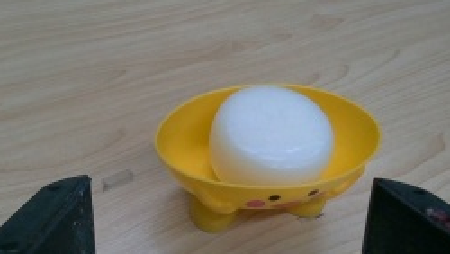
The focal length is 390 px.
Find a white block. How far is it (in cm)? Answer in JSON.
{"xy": [272, 137], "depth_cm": 19.8}
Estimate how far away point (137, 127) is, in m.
0.282
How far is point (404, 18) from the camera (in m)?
0.403
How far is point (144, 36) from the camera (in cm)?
34.8
